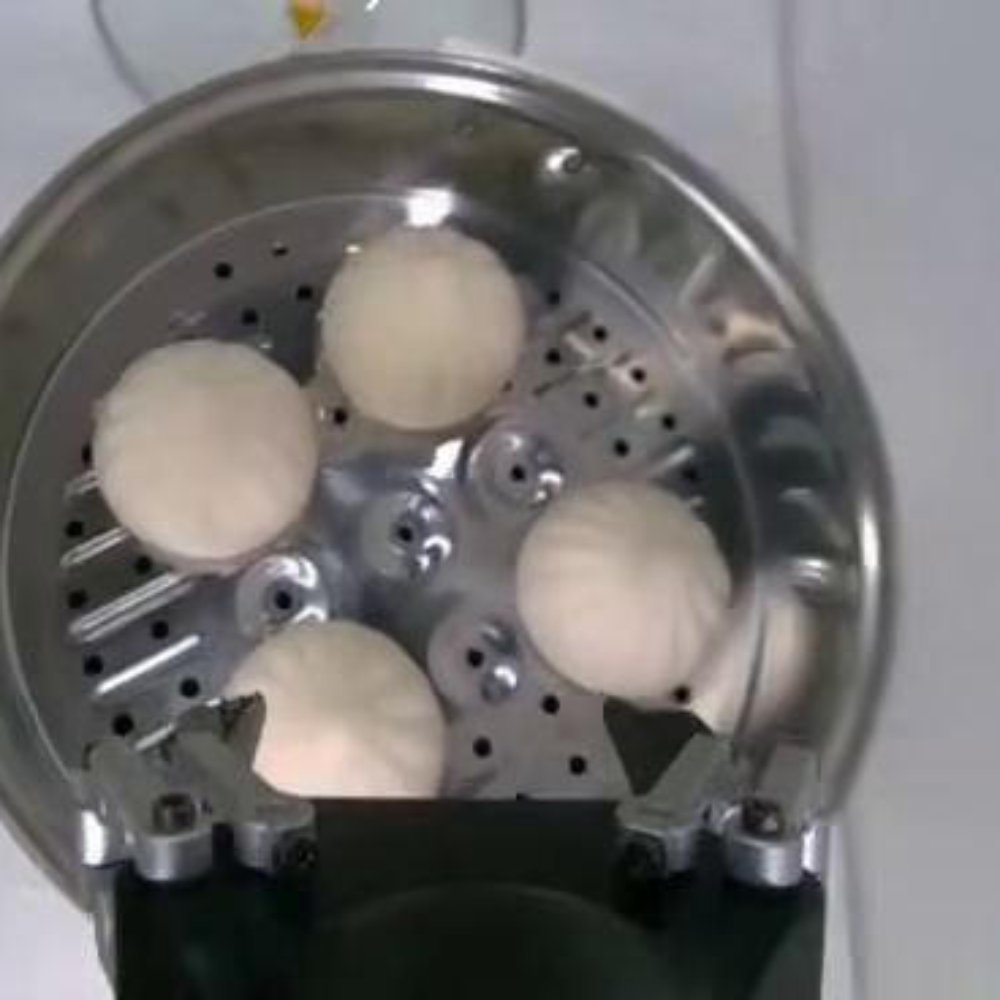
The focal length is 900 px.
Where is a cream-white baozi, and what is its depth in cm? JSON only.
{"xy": [207, 433], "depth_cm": 29.2}
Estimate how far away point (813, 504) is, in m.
0.30
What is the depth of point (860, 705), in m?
0.26
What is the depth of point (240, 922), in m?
0.14
